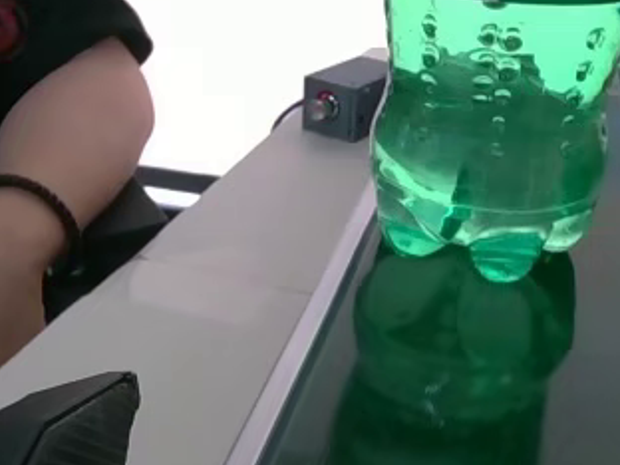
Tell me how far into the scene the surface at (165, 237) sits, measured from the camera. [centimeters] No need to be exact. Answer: 38 centimeters
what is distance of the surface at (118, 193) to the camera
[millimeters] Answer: 539 millimeters
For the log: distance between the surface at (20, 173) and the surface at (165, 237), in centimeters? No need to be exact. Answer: 16 centimeters
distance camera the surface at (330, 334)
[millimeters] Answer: 169 millimeters
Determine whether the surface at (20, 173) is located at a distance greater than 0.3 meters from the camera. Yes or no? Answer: yes
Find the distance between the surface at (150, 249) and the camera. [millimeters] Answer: 373 millimeters
